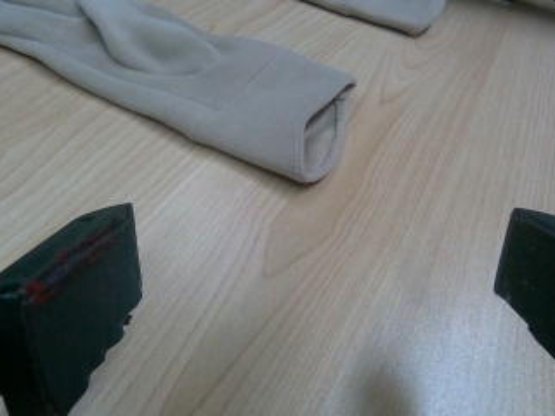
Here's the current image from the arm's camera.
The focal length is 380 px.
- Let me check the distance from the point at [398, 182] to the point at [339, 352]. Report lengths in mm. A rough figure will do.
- Around 84 mm.
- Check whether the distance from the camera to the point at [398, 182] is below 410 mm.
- Yes.
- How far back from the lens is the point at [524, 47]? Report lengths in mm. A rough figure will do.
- Around 263 mm.
